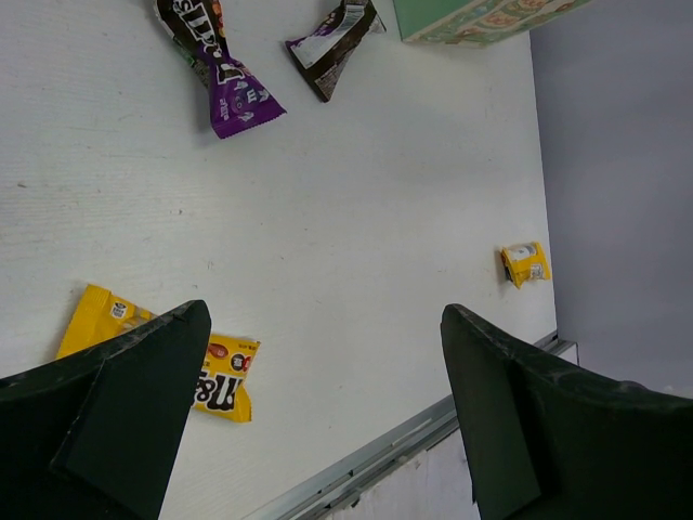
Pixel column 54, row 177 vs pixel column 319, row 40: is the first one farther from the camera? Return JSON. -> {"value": false}
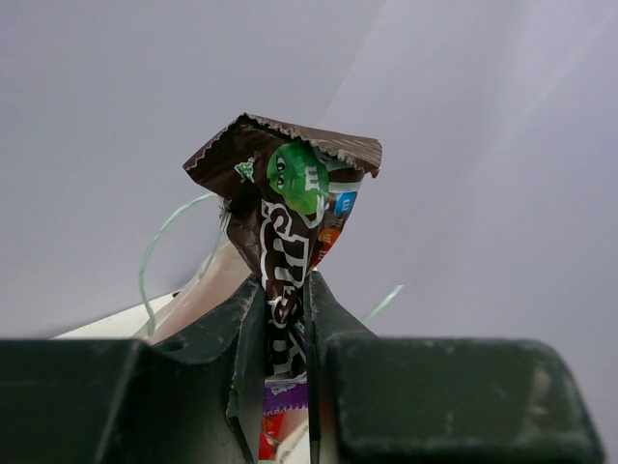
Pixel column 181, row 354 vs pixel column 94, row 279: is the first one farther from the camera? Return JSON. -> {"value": false}
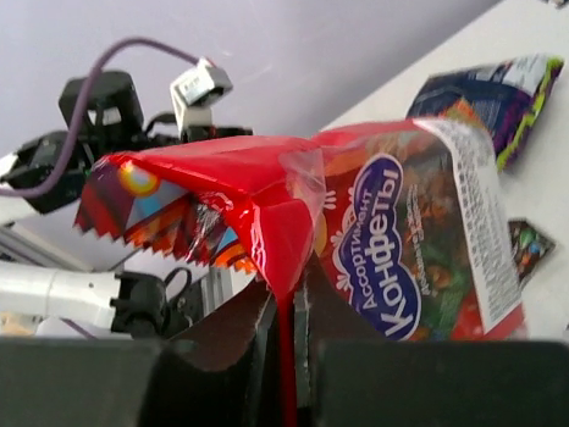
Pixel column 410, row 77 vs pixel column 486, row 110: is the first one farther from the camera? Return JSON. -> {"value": true}
